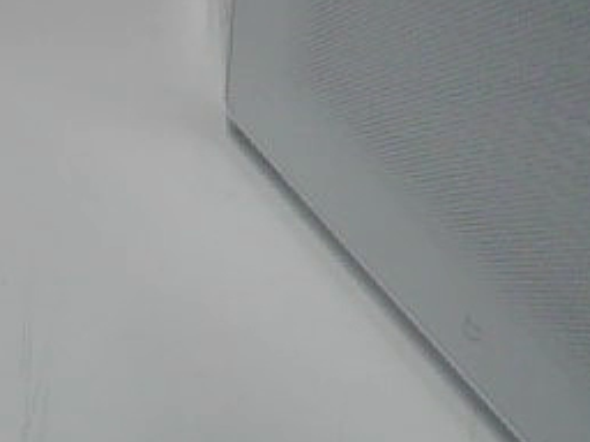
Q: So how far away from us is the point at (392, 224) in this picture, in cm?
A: 46.1 centimeters.
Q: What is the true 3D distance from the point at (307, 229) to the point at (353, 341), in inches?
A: 2.6 inches.
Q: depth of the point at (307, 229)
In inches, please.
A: 20.3 inches.
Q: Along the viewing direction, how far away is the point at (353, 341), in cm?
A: 47.3 centimeters.
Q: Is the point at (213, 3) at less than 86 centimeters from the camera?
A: Yes.
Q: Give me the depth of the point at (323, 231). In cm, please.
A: 51.6 centimeters.
